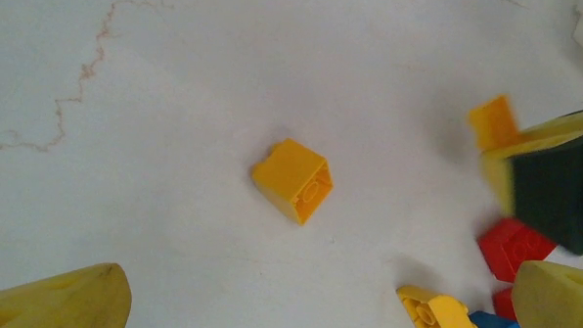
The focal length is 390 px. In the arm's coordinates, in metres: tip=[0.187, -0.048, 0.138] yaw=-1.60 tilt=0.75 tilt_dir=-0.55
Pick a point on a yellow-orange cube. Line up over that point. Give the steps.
Yellow-orange cube: at (292, 179)
Where the gripper would land: (220, 243)
Offset right in the image ~ 0.032 m
Offset up in the image ~ 0.034 m
Image right, in the arm's axes = (cos(yaw), sin(yaw)) = (cos(-1.60), sin(-1.60)) = (-0.029, -1.000)
Image up, in the arm's axes = (-sin(yaw), cos(yaw)) = (1.000, -0.029)
Move = offset right * image right + offset up * image up = 0.032 * (-0.029, -1.000) + 0.034 * (1.000, -0.029) = (0.033, -0.033) m
Target = tip + move = (0.187, -0.048) + (0.033, -0.033) = (0.220, -0.081) m
Distance to move = sqrt(0.033**2 + (-0.033)**2) = 0.047 m
Lined up before moving (within 0.02 m)? 0.047 >= 0.02, so no
